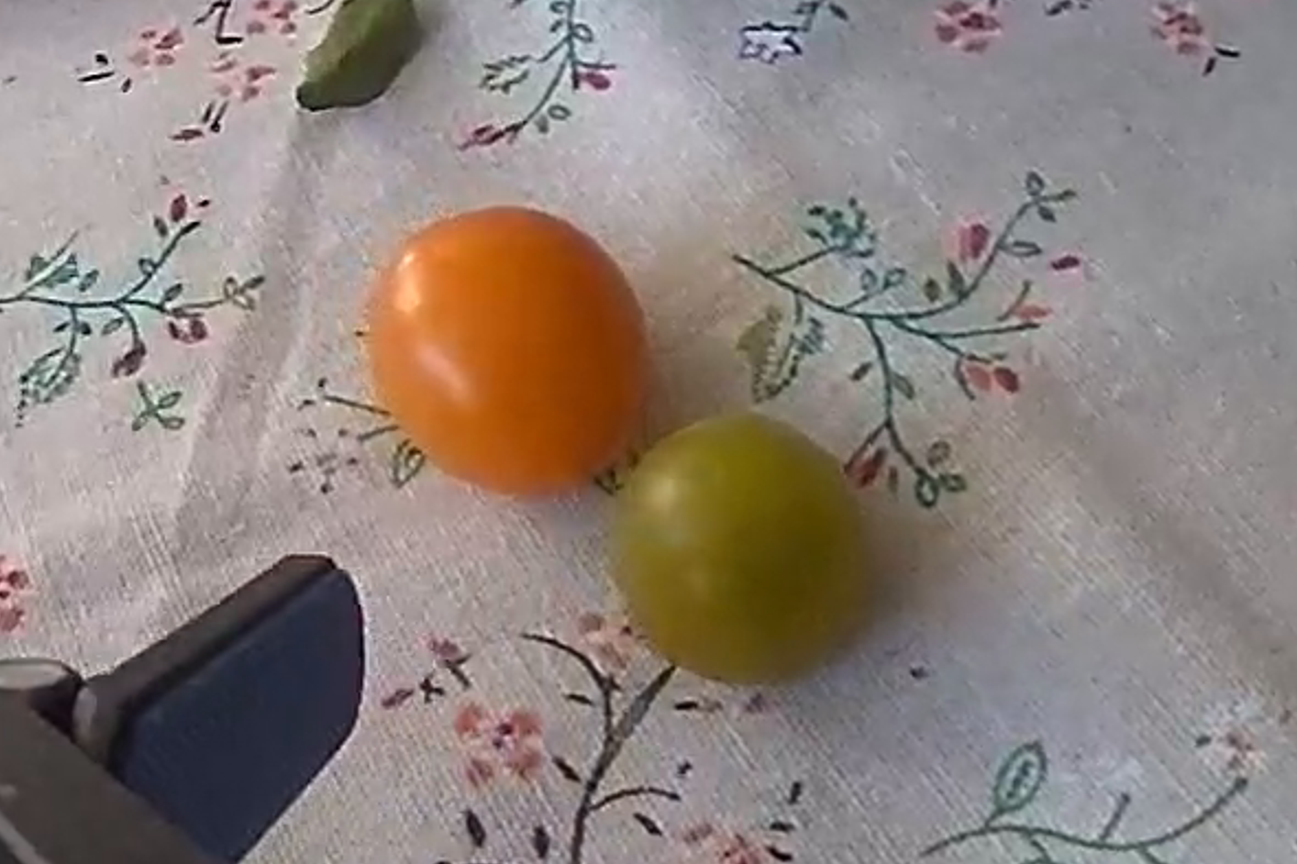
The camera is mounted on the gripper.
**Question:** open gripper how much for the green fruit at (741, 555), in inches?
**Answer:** About 1.0 in

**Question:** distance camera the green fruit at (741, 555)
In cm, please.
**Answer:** About 16.7 cm

